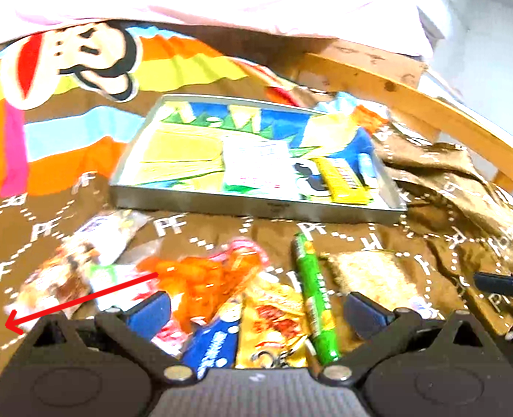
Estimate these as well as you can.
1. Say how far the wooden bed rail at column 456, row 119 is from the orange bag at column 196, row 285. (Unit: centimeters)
51.9 cm
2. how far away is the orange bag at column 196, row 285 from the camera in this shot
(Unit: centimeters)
17.9 cm
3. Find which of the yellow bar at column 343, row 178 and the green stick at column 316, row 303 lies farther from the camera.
the yellow bar
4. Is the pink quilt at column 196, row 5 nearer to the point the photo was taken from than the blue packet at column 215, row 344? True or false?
false
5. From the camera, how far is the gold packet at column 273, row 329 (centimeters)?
18.1 cm
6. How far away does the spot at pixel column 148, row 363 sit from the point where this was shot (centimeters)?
6.0 cm
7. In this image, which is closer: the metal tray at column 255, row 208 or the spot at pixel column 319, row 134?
the metal tray at column 255, row 208
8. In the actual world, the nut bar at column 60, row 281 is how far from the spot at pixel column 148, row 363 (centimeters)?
13.4 cm
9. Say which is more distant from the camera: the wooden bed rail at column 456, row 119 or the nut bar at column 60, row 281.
the wooden bed rail
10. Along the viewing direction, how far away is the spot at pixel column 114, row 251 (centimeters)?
20.4 cm
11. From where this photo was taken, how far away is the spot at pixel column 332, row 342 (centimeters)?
18.0 cm
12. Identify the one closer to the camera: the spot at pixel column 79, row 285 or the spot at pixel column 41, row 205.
the spot at pixel column 79, row 285
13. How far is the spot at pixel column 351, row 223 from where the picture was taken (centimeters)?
30.9 cm
